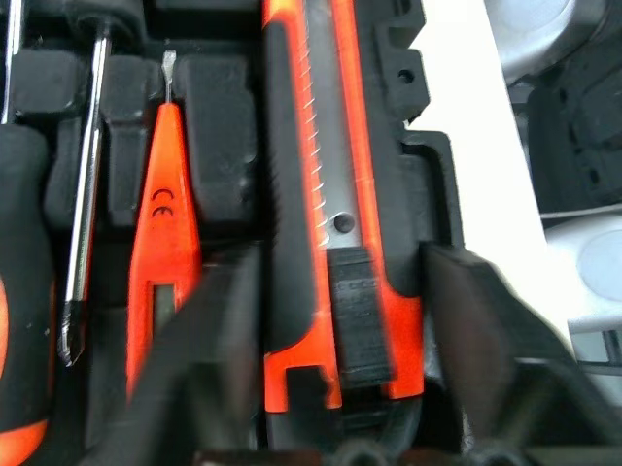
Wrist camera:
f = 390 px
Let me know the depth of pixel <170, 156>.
It's 10.1 centimetres away.
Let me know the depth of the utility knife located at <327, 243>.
It's 9.5 centimetres away.
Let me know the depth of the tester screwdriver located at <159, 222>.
It's 9.5 centimetres away.
